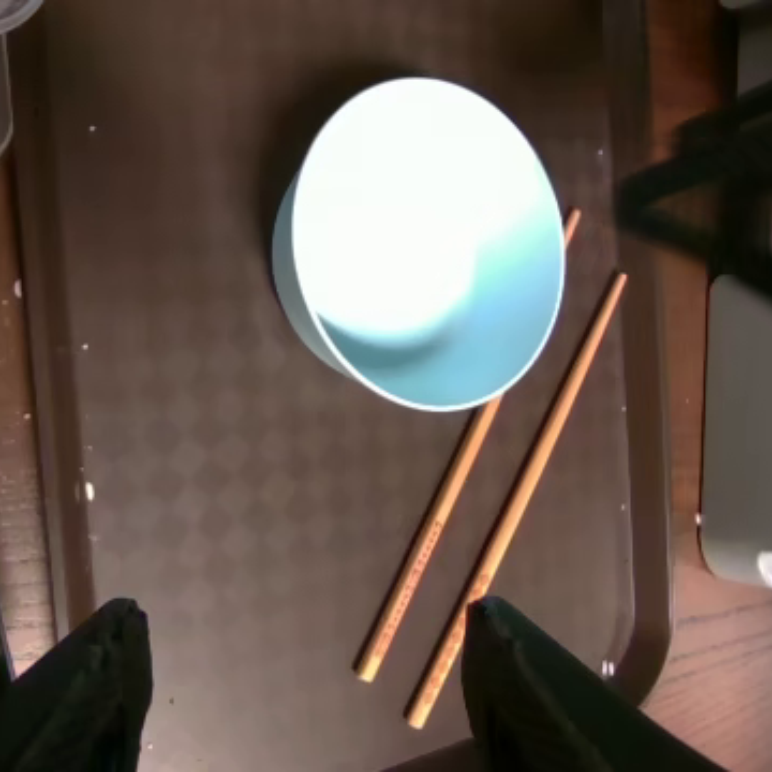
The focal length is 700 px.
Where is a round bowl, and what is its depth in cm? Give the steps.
Position in the image: (419, 243)
Edges: (355, 379), (501, 111)
Size in pixels = √((501 - 355)² + (379 - 111)²) = 305 px
Physical size ≈ 11.8 cm
Depth = focal length · physical size / size in pixels = 700 · 11.8 / 305 = 27.1 cm
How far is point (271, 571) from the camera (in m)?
0.28
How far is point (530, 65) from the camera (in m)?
0.33
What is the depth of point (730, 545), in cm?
37.1
